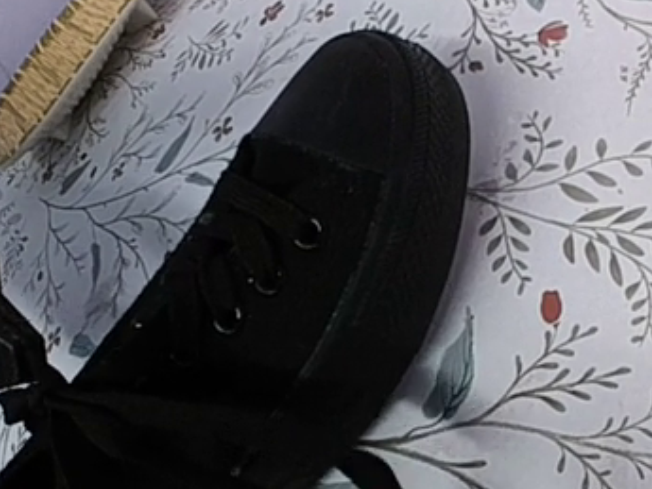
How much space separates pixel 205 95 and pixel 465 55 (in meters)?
0.16

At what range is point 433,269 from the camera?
0.553 ft

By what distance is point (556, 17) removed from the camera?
0.21 m

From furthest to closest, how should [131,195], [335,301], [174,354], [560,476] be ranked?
[131,195], [174,354], [335,301], [560,476]

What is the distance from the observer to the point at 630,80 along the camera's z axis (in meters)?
0.18

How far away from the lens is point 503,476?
14.7 cm

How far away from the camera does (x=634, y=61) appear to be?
18.2 centimetres

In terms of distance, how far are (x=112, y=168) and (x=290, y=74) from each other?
132mm

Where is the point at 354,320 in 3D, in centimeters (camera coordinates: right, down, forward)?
(0.7, 1.9, 16.1)

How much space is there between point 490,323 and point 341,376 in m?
0.04

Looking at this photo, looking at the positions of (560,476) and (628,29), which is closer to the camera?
(560,476)

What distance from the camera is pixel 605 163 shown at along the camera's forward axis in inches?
6.78

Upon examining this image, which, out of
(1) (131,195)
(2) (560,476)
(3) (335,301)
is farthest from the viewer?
(1) (131,195)

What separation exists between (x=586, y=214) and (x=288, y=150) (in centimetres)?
8.6

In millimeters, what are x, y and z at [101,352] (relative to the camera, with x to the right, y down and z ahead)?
(-68, 32, 185)

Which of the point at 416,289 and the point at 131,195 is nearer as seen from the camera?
the point at 416,289

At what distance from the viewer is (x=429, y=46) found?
0.24 meters

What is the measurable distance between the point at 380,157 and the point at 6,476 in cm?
14.4

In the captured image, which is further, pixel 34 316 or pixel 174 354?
pixel 34 316

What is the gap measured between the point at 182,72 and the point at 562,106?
0.794ft

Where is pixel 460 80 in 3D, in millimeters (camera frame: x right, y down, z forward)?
(48, -59, 223)

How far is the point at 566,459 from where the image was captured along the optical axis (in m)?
0.14

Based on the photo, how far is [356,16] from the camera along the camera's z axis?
285mm
